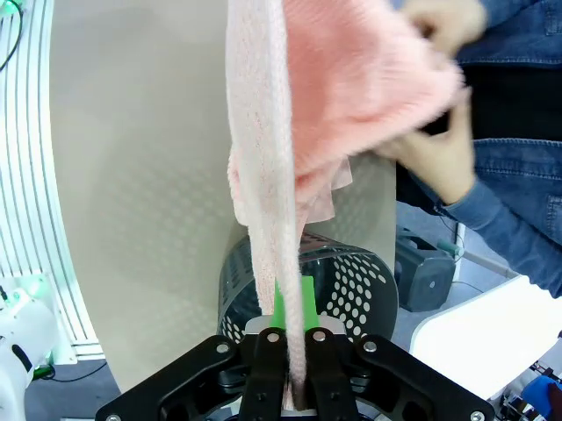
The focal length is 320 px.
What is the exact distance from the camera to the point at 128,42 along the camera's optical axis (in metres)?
0.40

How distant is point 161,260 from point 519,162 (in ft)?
1.79

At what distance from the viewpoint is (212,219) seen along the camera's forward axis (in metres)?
0.50

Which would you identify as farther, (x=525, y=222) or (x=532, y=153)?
(x=525, y=222)

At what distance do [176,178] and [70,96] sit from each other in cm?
22.1

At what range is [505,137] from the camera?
0.33 metres

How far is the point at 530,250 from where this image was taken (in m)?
0.35

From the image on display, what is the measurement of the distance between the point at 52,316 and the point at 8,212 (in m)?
0.25

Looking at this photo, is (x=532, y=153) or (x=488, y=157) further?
(x=488, y=157)

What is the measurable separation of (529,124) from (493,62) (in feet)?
0.31

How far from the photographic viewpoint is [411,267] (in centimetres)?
130.3

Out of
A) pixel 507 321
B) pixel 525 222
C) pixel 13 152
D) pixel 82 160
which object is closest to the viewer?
pixel 525 222

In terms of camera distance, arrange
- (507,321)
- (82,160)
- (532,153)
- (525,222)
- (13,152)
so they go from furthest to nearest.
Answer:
(507,321), (13,152), (82,160), (525,222), (532,153)

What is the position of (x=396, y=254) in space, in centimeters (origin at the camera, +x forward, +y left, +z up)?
(139.6, -53.0, -17.9)

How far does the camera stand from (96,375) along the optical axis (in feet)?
4.90

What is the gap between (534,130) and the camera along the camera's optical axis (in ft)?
0.95

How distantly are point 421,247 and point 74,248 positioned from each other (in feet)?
4.82

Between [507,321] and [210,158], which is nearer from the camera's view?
[210,158]

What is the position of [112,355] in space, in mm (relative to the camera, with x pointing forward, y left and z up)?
(493, 316, -261)

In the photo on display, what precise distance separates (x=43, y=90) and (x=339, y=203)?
0.64m

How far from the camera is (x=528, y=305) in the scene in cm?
89.3

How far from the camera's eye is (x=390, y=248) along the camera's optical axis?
2.012 ft

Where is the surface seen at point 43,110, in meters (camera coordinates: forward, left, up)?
(0.485, 0.483, 0.215)
